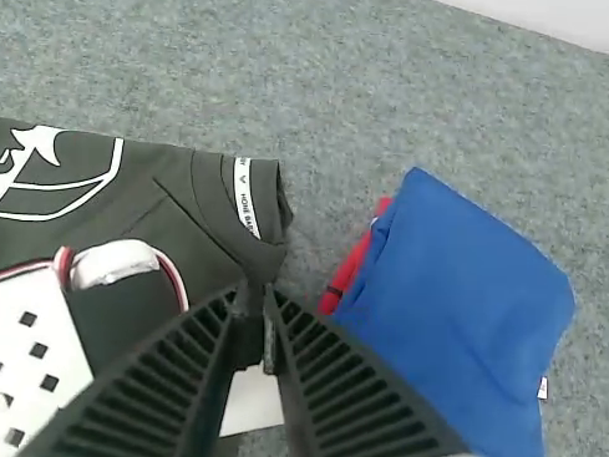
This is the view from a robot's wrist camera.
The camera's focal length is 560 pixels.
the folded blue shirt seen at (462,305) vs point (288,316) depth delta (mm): 224
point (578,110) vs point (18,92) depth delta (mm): 174
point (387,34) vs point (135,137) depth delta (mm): 122
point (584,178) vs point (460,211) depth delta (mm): 126
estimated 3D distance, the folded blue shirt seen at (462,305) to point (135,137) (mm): 240
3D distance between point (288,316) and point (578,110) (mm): 508
